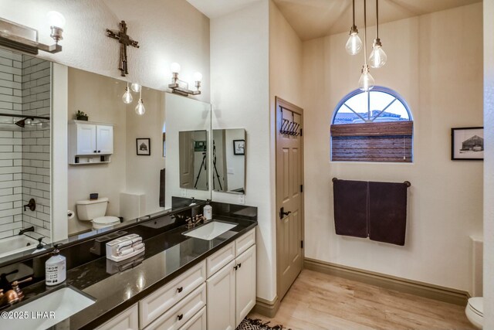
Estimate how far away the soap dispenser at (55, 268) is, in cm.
129.2
